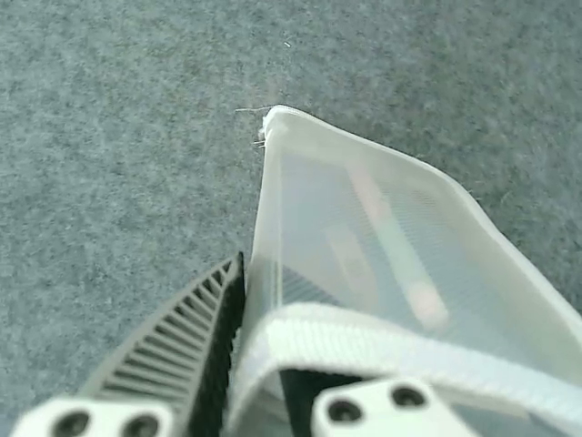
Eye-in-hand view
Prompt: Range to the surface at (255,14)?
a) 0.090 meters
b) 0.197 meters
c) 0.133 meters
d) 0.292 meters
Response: d) 0.292 meters

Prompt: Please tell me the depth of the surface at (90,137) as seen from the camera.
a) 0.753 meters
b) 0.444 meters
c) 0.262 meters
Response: c) 0.262 meters

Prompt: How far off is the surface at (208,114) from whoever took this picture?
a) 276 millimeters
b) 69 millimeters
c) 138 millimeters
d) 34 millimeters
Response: a) 276 millimeters

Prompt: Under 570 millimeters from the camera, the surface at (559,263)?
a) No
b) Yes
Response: b) Yes

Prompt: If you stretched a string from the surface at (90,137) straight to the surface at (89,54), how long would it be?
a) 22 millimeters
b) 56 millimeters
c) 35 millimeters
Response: b) 56 millimeters

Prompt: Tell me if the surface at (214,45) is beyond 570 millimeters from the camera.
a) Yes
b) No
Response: b) No

